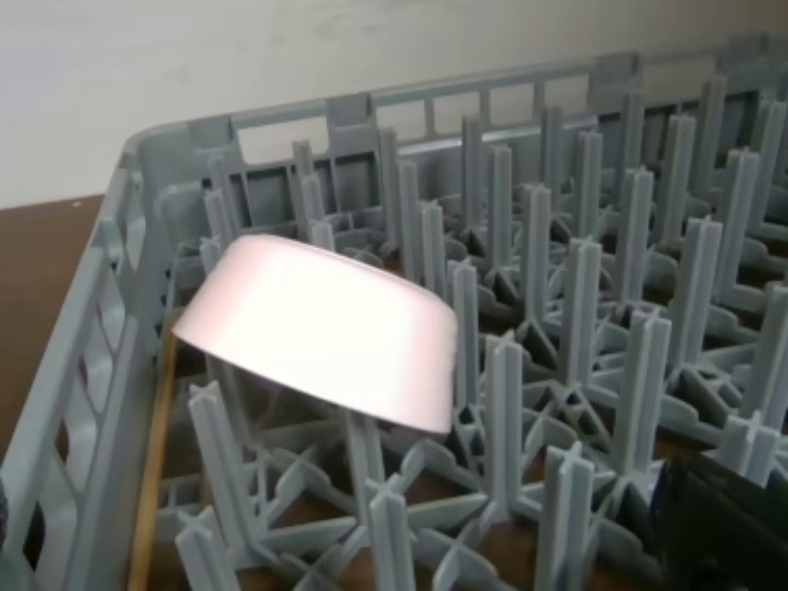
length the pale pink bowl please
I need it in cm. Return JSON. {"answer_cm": 10.0}
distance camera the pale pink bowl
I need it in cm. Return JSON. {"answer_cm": 23.6}
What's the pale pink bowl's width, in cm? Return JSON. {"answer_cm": 5.0}
